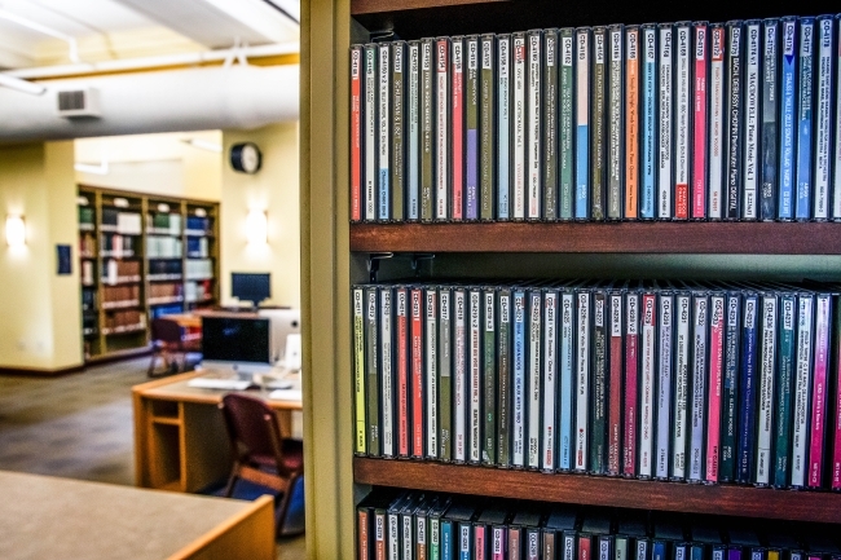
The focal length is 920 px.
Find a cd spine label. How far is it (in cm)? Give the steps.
Position in the image: (752, 120)
Endpoints: (749, 219), (752, 22)
Span in pixels = √((752 - 749)² + (219 - 22)²) = 197 px
Real span ≈ 12.0 cm
Depth = focal length · real span / span in pixels = 920 · 12.0 / 197 = 56.0 cm
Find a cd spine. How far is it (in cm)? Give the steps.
Position in the image: (770, 120)
Endpoints: (767, 219), (770, 20)
Span in pixels = √((770 - 767)² + (219 - 20)²) = 199 px
Real span ≈ 12.2 cm
Depth = focal length · real span / span in pixels = 920 · 12.2 / 199 = 56.4 cm
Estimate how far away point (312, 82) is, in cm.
59.7
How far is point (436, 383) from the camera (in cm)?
58.6
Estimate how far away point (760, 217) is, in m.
0.562
